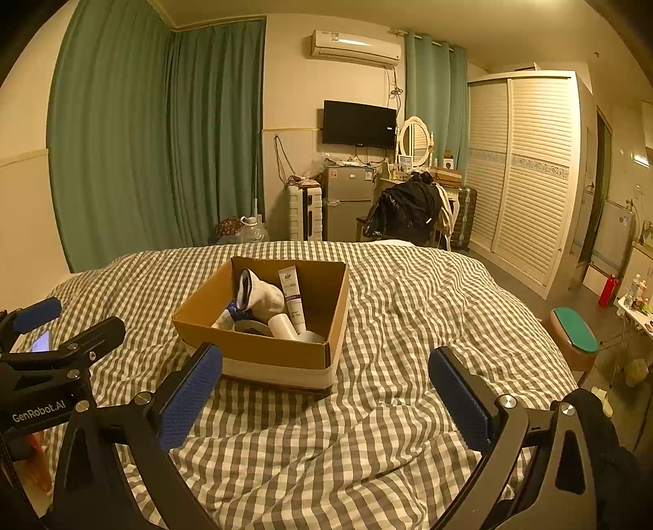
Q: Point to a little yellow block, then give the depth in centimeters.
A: little yellow block not found
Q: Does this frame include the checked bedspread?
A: yes
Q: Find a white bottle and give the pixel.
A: 283,326
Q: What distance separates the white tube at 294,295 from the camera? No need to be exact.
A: roughly 42 centimeters
